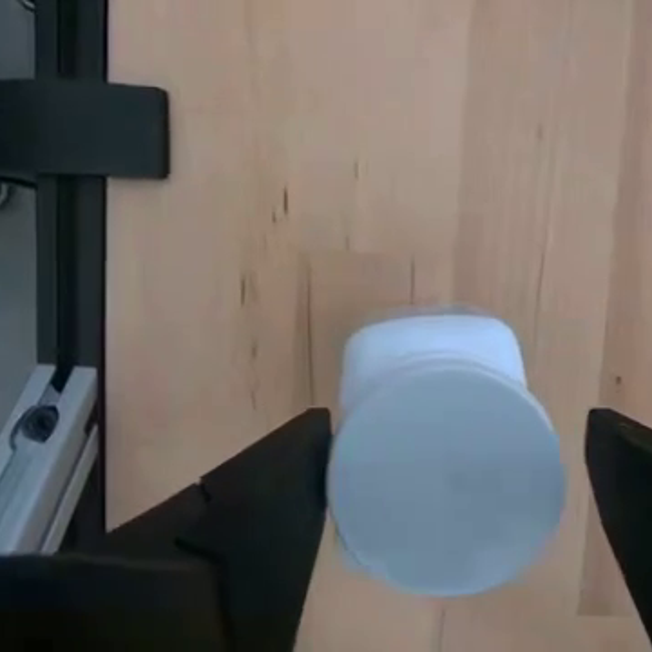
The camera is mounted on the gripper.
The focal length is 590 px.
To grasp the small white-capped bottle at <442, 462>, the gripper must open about 4 cm.
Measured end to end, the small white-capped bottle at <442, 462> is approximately 5 cm.
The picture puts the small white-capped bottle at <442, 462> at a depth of 9 cm.
